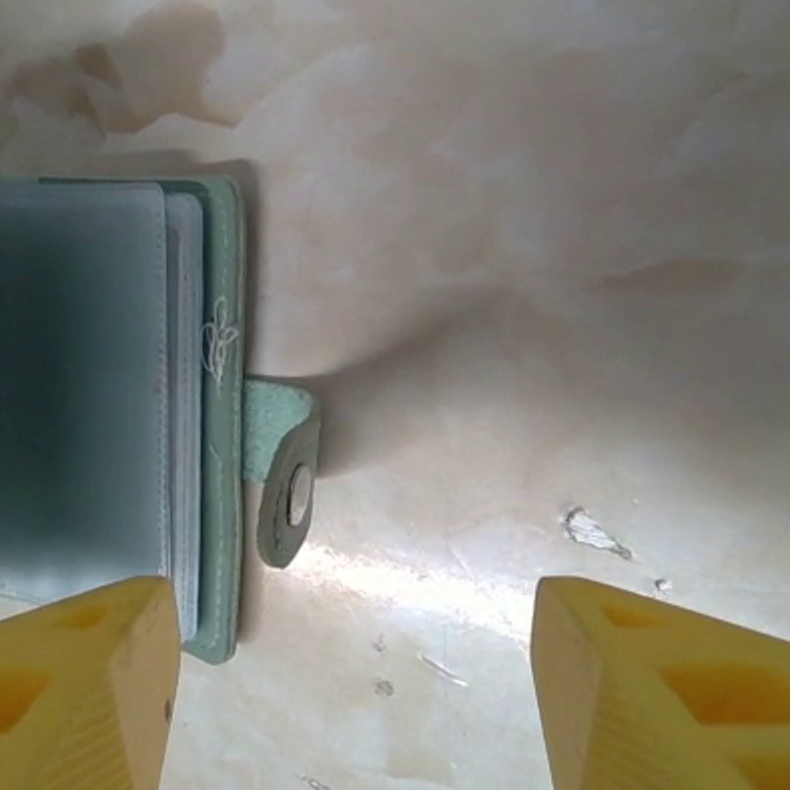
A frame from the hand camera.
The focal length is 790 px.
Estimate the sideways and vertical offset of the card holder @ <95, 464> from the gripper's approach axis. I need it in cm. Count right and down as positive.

(-5.6, 3.1)

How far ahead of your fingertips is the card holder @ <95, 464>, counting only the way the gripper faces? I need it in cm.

7.2

